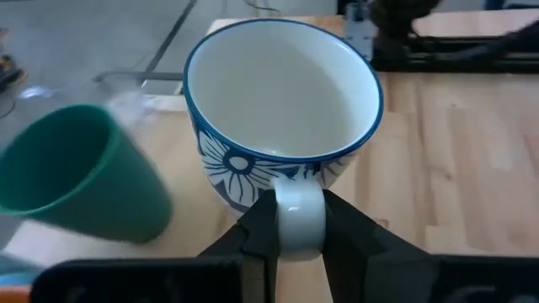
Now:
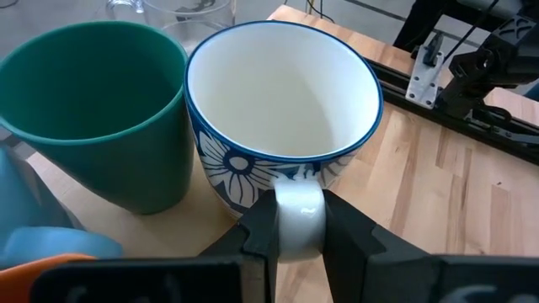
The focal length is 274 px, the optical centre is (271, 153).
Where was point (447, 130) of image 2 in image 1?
[392, 74]
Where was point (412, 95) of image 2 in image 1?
hidden
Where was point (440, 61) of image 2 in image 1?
[365, 12]
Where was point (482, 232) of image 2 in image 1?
[446, 157]
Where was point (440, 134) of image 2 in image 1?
[387, 81]
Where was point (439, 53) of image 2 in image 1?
[364, 5]
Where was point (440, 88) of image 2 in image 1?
[373, 38]
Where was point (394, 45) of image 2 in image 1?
[337, 13]
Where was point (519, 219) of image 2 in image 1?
[478, 131]
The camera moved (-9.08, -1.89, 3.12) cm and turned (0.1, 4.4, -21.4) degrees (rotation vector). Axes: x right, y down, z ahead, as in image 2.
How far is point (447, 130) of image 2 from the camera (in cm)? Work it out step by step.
In image 1: (392, 74)
Lens distortion: small
Corrected for the turn = (392, 74) rotated by (-0.1, -4.4, 21.4) degrees = (387, 121)
Disparity in x = 387 − 447 = -60 px
Pixels from centre = 387 − 271 = 116 px
Depth = (focal length × move right − pixels from centre × move ahead) ÷ disparity = (274 × (-9.08) − 116 × 3.12) ÷ (-60) = (-2487.92 − 361.92) ÷ (-60) = -2849.84 ÷ (-60) = 47.5 cm
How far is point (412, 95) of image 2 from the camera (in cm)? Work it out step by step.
In image 1: hidden, so can't triangulate
Depth ≈ 49.5 cm
